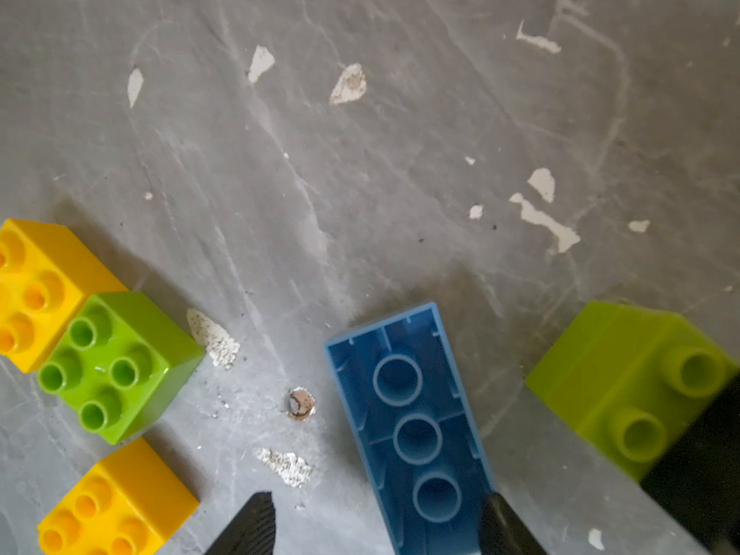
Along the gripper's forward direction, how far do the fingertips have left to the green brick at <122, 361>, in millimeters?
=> 23 mm
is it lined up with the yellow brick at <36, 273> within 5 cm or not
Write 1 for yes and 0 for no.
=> 0
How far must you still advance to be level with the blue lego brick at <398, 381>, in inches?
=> 1.1 in
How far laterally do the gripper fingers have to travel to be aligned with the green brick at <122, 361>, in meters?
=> 0.072 m left
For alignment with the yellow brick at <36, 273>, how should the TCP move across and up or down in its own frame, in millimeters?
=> 100 mm left and 47 mm up
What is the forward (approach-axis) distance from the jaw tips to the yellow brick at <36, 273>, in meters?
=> 0.038 m
